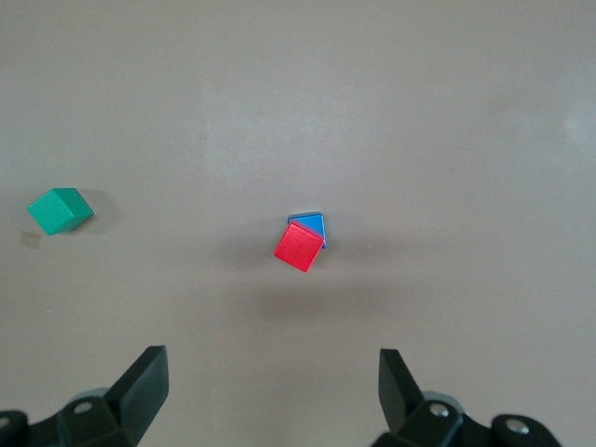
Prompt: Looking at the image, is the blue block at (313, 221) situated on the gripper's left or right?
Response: right

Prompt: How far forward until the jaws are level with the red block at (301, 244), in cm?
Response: around 30 cm

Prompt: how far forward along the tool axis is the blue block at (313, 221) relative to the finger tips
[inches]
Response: around 14 in

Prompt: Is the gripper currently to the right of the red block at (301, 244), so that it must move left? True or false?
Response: false

